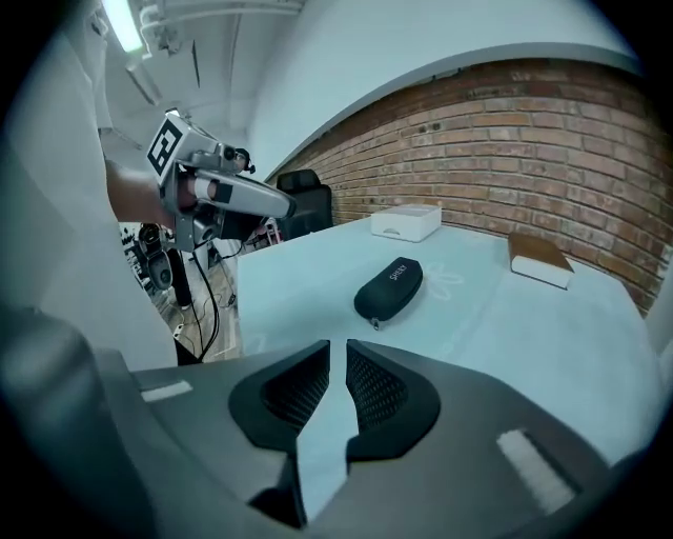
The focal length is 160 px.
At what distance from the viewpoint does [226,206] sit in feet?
0.420

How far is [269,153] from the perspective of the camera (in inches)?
80.87

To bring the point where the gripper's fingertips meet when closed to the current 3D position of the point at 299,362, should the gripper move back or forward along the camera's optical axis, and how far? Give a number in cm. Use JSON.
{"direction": "back", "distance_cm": 2.9}

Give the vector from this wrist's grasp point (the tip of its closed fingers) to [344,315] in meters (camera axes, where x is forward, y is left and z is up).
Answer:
(0.153, -0.019, -0.034)

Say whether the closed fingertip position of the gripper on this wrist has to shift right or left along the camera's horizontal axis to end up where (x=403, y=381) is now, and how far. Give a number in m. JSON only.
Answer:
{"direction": "right", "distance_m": 0.035}

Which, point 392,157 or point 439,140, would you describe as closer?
point 439,140

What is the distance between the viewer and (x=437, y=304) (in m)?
0.239

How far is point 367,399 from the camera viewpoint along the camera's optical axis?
0.252 ft

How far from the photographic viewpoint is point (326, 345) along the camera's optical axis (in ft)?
0.323

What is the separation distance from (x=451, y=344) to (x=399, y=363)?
6.50 inches

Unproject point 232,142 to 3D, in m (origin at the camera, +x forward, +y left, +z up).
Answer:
(2.879, 2.530, 2.926)

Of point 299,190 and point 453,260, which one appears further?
point 299,190

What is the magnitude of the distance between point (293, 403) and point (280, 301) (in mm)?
263

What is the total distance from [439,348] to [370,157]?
3.404 ft

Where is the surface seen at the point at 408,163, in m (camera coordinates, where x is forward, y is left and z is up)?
(0.685, -0.358, 0.502)

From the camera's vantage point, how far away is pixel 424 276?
0.319 meters

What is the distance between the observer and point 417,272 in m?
0.265

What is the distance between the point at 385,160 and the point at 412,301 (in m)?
0.851

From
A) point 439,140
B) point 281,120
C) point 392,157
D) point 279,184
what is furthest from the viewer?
point 281,120

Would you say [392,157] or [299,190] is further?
[299,190]

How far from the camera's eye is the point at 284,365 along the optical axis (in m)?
0.073

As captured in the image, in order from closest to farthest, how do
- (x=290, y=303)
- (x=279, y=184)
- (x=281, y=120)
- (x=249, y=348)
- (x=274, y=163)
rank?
(x=249, y=348), (x=290, y=303), (x=279, y=184), (x=281, y=120), (x=274, y=163)

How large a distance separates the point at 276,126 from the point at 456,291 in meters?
2.419

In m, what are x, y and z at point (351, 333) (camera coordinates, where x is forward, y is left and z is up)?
(0.223, -0.021, -0.103)

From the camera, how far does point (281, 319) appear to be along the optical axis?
268 mm

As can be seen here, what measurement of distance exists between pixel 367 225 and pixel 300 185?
713 mm

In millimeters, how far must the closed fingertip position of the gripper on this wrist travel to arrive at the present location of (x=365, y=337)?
126
